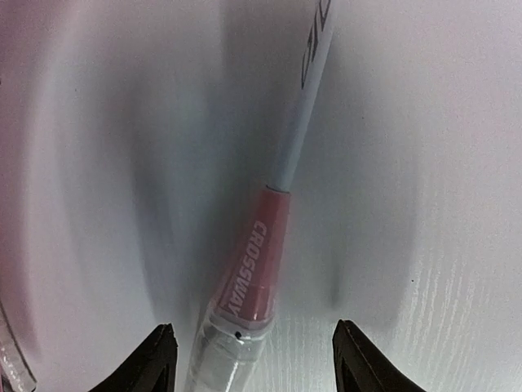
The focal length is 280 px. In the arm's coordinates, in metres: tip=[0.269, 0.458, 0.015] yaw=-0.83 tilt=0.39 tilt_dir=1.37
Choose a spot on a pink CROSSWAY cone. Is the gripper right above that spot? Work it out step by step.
Pink CROSSWAY cone: at (249, 270)
Spot straight below the gripper: (255, 333)
Gap right in the image ≈ -0.003 m
Gap up in the image ≈ 0.025 m
Image right, in the arm's axes = (cos(yaw), sin(yaw)) = (cos(-0.83), sin(-0.83)) = (0.675, -0.738)
Image up, in the arm's axes = (-sin(yaw), cos(yaw)) = (0.738, 0.675)
Move = gap right · image right + gap up · image up = -0.003 · (0.675, -0.738) + 0.025 · (0.738, 0.675) = (0.016, 0.019) m
New position = tip + move = (0.269, 0.458) + (0.016, 0.019) = (0.285, 0.477) m
Length of the move = √(0.016² + 0.019²) = 0.025 m
Lined up (within 0.02 m)? 0.025 ≥ 0.02, so no
